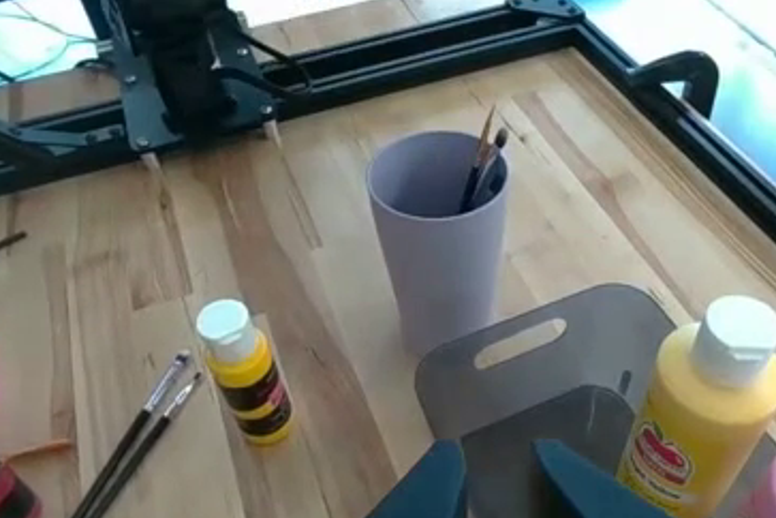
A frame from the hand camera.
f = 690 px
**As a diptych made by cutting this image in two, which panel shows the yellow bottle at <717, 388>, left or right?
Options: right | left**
right

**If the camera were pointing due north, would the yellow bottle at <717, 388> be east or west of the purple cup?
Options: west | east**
east

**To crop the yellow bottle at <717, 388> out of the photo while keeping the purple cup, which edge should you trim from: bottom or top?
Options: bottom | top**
bottom

